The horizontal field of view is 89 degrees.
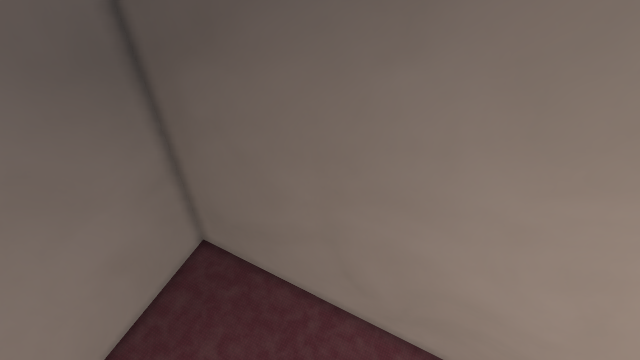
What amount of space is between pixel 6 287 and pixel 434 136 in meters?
0.837

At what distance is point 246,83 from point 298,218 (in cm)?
38.5

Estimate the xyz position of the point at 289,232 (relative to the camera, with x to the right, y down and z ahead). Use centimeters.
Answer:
(-8.7, 15.0, 93.0)

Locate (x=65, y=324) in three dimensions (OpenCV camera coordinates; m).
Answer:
(-0.624, 0.354, 0.799)

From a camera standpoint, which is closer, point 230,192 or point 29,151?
point 29,151

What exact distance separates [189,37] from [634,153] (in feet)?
2.252

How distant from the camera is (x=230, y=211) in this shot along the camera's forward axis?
1.003 metres

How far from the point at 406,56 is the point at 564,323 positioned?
0.654 m

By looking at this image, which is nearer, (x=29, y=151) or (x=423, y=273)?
(x=29, y=151)

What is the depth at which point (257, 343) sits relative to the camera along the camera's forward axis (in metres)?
1.057

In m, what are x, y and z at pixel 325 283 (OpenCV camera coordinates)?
(0.018, 0.338, 1.064)

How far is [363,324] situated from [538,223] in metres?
0.755

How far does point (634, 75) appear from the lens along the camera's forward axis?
1.144 feet

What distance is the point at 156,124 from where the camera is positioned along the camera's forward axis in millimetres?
823

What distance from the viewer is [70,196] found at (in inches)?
26.75

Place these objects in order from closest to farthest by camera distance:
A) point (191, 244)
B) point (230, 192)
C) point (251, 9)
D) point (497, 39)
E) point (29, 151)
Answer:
point (497, 39), point (251, 9), point (29, 151), point (230, 192), point (191, 244)

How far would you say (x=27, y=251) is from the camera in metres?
0.639

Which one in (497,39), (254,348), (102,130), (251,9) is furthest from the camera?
(254,348)

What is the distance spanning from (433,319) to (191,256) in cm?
86.8

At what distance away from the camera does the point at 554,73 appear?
0.380 metres

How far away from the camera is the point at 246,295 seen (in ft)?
3.782

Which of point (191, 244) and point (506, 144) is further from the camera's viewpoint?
point (191, 244)

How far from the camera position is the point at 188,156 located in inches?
34.78
